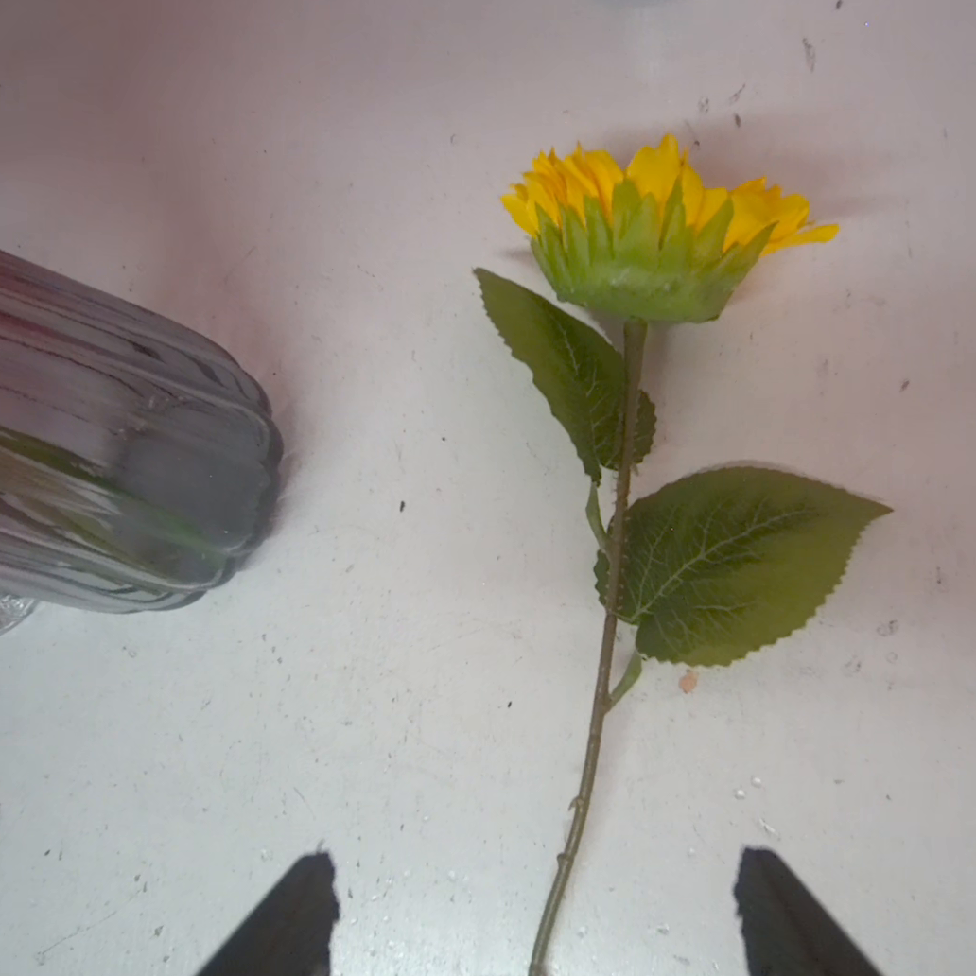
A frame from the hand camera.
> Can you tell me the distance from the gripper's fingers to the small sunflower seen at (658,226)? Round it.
0.16 metres
